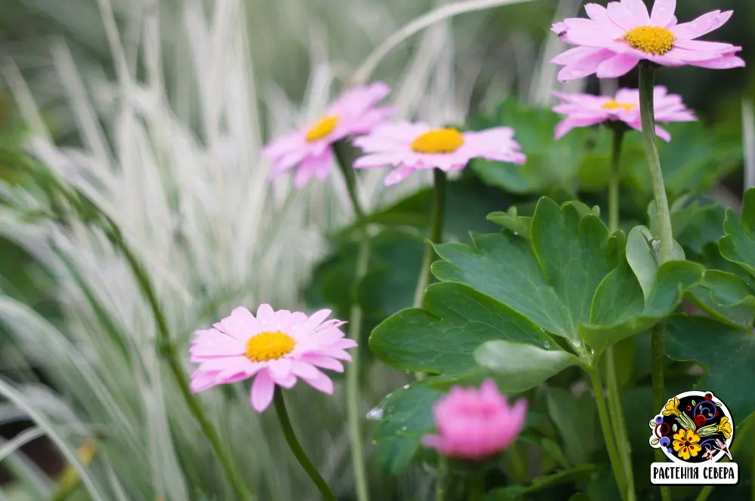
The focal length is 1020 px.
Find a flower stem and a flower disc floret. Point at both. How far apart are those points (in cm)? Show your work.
Flower stem: pixel (654, 158), depth: about 30.8 cm
Flower disc floret: pixel (651, 39), depth: about 31.0 cm
Difference in the image plane: about 3.6 cm
Depth difference = 31.0 - 30.8 = 0.2 cm
Straight-line distance = sqrt(difference in the image plane^2 + depth difference^2) = sqrt(3.6^2 + 0.2^2) = 3.6 cm
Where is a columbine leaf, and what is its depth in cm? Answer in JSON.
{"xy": [537, 266], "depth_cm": 34.6}
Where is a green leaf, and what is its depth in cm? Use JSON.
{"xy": [450, 331], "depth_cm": 32.4}
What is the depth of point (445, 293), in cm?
32.2
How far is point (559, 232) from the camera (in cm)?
33.9
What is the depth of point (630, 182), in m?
0.476
